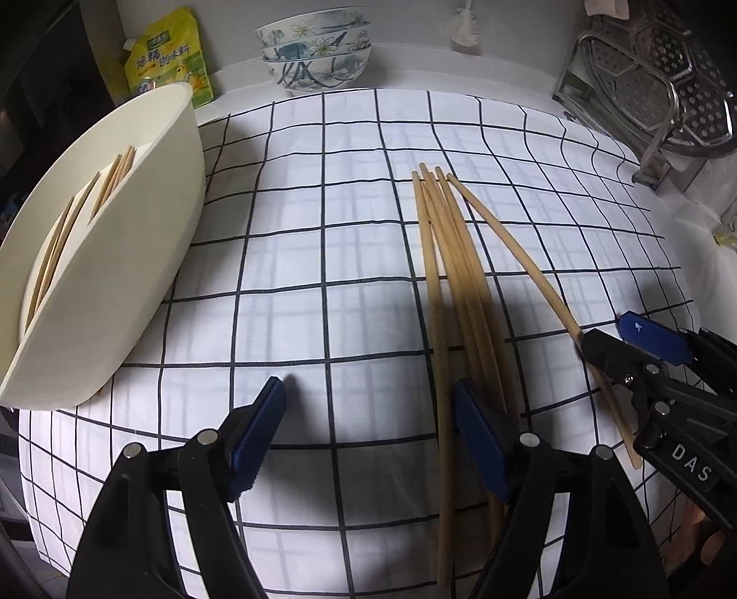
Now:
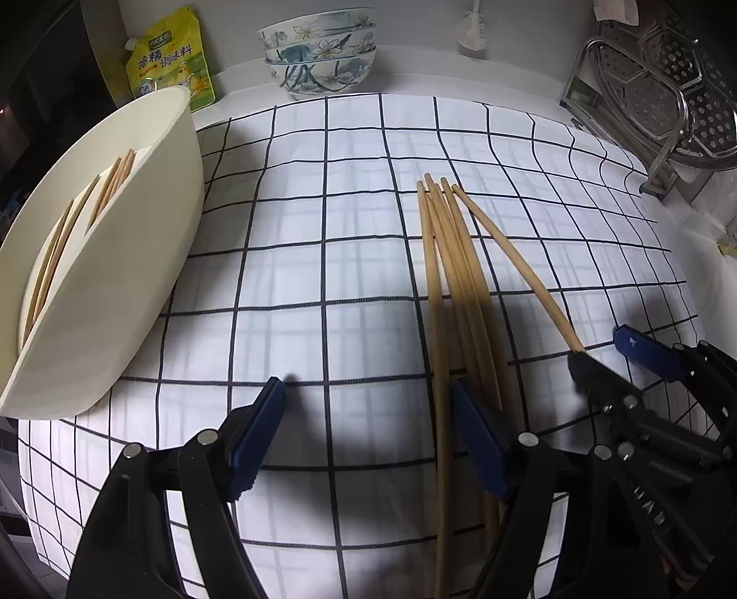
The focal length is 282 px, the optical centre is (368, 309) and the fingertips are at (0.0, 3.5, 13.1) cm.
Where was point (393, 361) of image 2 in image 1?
[392, 339]
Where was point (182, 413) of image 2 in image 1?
[184, 396]
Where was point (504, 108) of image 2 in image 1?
[496, 101]
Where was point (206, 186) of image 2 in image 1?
[207, 179]
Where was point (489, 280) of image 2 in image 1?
[484, 262]
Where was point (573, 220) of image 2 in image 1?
[565, 206]
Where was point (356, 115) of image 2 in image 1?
[352, 109]
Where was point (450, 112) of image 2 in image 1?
[444, 105]
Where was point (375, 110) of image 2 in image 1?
[370, 104]
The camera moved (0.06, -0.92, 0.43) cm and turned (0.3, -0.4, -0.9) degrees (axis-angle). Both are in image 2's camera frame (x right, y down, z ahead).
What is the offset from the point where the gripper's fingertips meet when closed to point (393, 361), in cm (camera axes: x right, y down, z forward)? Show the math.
In image 1: (392, 339)
Lens distortion: small
Corrected for the turn = (392, 339) rotated by (-0.3, 0.4, 0.9) degrees = (394, 341)
Disparity in y = 341 − 361 = -20 px
Pixels from centre = 341 − 309 = 32 px
Depth = (focal length × move down − pixels from centre × move ahead) / disparity = (282 × (-0.92) − 32 × 0.43) / (-20) = (-259.44 − 13.76) / (-20) = -273.2 / (-20) = 13.7 cm
Right of the camera = (x − centre x) × depth / focal length = (393 − 368) × 13.7 / 282 = 1.2 cm
Down from the camera = (y − centre y) × depth / focal length = (361 − 309) × 13.7 / 282 = 2.5 cm
From the fingertips = (right, down, depth) − fingertips = (1.2, 2.5, 13.7) − (0.0, 3.5, 13.1) = (1.2, -1.0, 0.6) cm
Between the fingers? maybe
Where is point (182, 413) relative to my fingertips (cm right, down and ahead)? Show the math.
In image 1: (184, 396)
Lens distortion: too large to triangulate
Depth ≈ 11.4 cm
Right of the camera ≈ -9.5 cm
Down from the camera ≈ 5.3 cm
From the fingertips = (right, down, depth) − fingertips = (-9.5, 5.3, 11.4) − (0.0, 3.5, 13.1) = (-9.5, 1.8, -1.7) cm
Between the fingers? no
